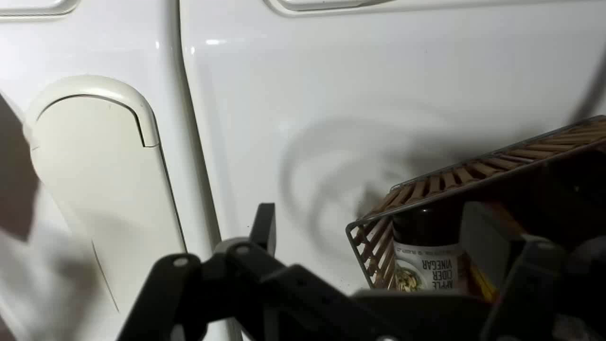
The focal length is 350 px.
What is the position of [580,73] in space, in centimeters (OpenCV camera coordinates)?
(25.7, -9.3, 32.5)

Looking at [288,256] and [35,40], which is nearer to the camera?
[35,40]

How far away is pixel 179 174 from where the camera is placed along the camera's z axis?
1.224ft

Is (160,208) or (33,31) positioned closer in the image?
(33,31)

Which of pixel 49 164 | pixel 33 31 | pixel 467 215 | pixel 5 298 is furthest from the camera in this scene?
pixel 5 298

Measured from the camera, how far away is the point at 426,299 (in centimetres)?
9.6

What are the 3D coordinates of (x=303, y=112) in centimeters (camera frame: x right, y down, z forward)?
(-0.2, -6.1, 34.9)

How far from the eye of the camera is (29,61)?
32.5cm

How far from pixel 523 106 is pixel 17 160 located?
52.3 centimetres

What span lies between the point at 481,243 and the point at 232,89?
10.51 inches

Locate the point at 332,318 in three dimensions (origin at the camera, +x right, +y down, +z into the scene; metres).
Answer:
(0.006, 0.033, 0.079)

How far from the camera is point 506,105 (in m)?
0.340

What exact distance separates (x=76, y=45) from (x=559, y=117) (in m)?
0.465

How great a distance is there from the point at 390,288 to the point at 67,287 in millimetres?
403

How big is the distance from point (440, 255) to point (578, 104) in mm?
202

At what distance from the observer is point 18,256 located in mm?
426

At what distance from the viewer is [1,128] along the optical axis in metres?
0.354

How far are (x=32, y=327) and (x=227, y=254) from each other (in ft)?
1.750

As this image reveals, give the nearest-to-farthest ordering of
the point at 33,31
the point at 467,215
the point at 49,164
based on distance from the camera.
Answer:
the point at 467,215 → the point at 33,31 → the point at 49,164

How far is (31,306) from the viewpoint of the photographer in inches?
18.16

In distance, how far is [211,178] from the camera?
38.4cm

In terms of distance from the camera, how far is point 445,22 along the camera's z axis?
12.11 inches

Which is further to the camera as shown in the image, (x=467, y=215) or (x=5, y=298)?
(x=5, y=298)
